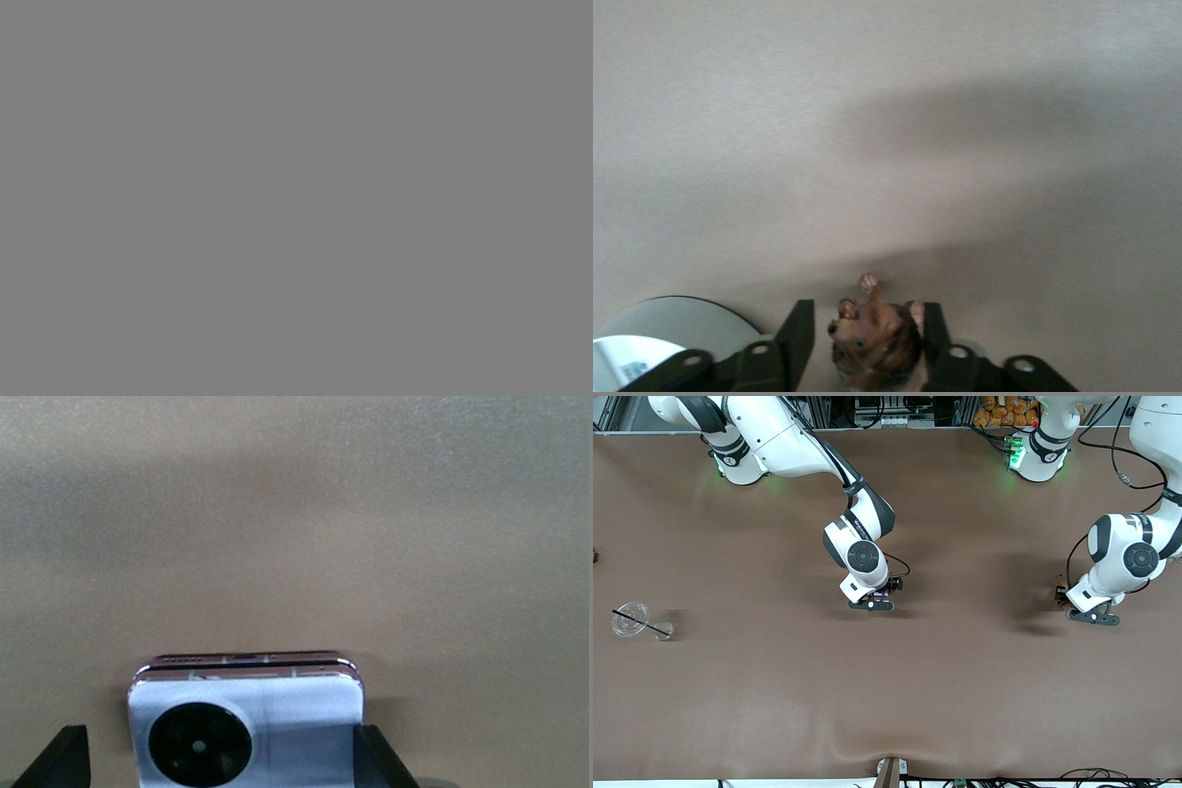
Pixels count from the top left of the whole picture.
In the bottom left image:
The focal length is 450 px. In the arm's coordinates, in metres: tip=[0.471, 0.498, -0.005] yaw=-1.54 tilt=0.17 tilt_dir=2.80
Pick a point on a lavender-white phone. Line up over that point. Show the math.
Lavender-white phone: pixel (261, 753)
Spot straight below the gripper: (222, 731)
Error right in the image ~ 0.015 m
Error up in the image ~ 0.008 m (measured in the arm's xy plane; from this camera angle, the point appears below the landing spot)
Image right, in the arm's axes = (cos(yaw), sin(yaw)) = (cos(-1.54), sin(-1.54)) = (0.031, -1.000)
Image up, in the arm's axes = (-sin(yaw), cos(yaw)) = (1.000, 0.031)
Move = error right * image right + error up * image up = 0.015 * (0.031, -1.000) + 0.008 * (1.000, 0.031) = (0.008, -0.015) m
Target = tip + move = (0.471, 0.498) + (0.008, -0.015) = (0.479, 0.483) m
Distance to move = sqrt(0.008**2 + (-0.015)**2) = 0.017 m
Already lined up (within 0.02 m)? 0.017 < 0.02, so yes
